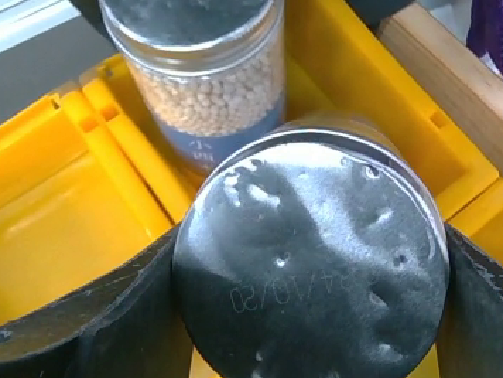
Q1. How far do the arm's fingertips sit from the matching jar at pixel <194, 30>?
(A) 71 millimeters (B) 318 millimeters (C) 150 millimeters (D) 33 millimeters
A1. A

